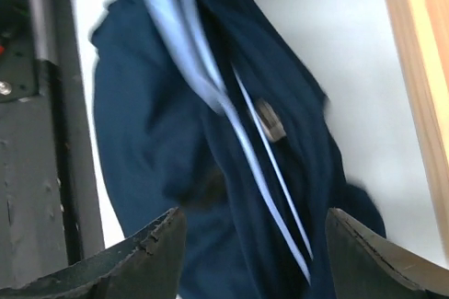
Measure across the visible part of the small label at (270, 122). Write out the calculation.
Physical size ≈ 3.8 cm
Edge pixels: (259, 99), (279, 140)
Apparent size = √((279 − 259)² + (140 − 99)²) = 46 px
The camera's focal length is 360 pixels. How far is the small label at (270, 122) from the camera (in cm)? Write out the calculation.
Depth = focal length × physical size ÷ apparent size = 360 × 3.8 ÷ 46 = 29.7 cm
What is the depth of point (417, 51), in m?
0.341
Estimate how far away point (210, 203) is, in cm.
34.3
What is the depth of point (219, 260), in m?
0.343
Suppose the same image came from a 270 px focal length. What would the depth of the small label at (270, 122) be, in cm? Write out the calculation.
Depth = focal length × physical size ÷ apparent size = 270 × 3.8 ÷ 46 = 22.3 cm
